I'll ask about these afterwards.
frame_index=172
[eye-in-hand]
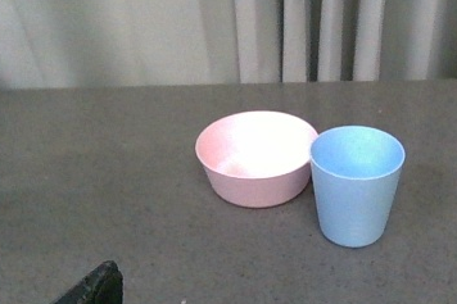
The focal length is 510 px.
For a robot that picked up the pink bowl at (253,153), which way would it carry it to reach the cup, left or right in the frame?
right
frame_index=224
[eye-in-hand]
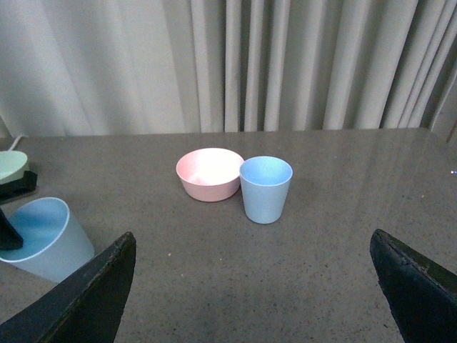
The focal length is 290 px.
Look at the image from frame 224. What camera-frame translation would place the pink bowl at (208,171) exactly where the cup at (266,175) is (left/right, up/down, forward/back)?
right 0.098 metres / down 0.007 metres / back 0.094 metres
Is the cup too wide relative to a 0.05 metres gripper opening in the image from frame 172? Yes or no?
yes
